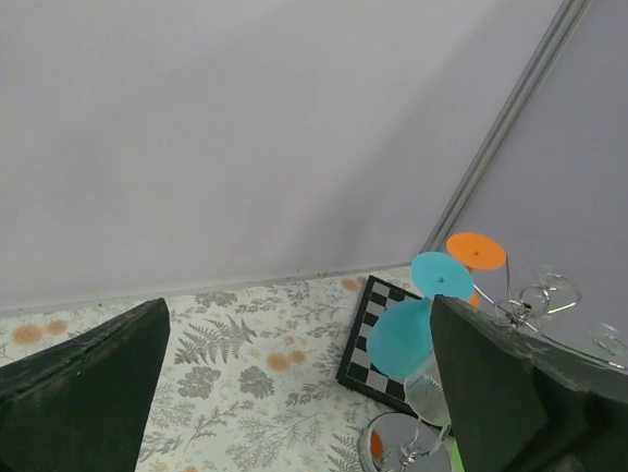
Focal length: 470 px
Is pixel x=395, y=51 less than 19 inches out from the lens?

No.

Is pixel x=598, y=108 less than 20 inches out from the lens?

No.

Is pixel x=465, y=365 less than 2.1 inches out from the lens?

No.

